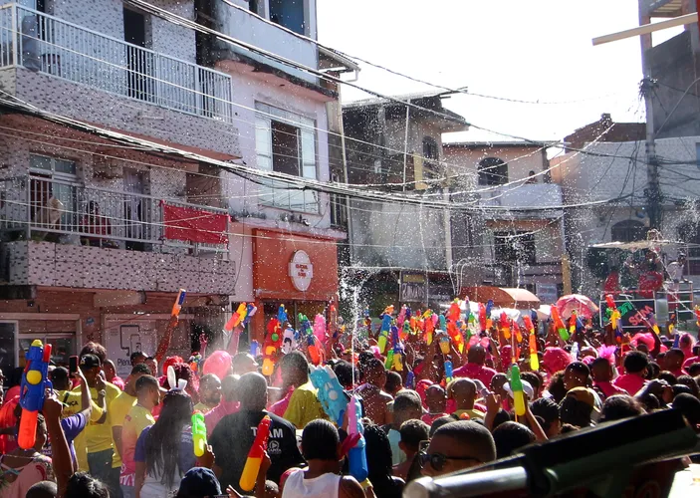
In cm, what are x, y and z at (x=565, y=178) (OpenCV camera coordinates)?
(808, -264, 3431)

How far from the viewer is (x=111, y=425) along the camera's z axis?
685 cm

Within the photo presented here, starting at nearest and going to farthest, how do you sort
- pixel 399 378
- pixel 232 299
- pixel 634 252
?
pixel 399 378 < pixel 232 299 < pixel 634 252

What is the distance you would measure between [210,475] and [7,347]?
11306 mm

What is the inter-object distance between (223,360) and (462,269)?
75.7 ft

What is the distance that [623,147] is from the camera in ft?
108

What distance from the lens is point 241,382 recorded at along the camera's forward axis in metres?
5.20

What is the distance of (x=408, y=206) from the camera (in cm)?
2944

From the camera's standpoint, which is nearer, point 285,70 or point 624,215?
point 285,70

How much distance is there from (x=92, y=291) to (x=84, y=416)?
10.4m

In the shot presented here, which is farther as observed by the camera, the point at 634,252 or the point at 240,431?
the point at 634,252

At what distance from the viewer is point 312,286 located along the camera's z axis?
2122 centimetres

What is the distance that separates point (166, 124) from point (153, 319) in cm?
372

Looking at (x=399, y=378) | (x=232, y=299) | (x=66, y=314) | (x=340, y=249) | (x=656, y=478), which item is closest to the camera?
(x=656, y=478)

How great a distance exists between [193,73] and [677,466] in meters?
16.5

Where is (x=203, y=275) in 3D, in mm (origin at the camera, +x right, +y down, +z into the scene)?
(-2741, 494, 17094)

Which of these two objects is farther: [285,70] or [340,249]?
[340,249]

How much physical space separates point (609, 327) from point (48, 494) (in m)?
10.9

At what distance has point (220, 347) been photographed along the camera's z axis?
61.4 ft

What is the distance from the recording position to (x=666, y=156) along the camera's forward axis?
3191cm

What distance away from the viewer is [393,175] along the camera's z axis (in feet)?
93.5

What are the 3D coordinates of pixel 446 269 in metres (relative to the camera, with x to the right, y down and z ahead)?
(3.12, 0.66, 29.50)

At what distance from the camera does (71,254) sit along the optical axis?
14.1 metres
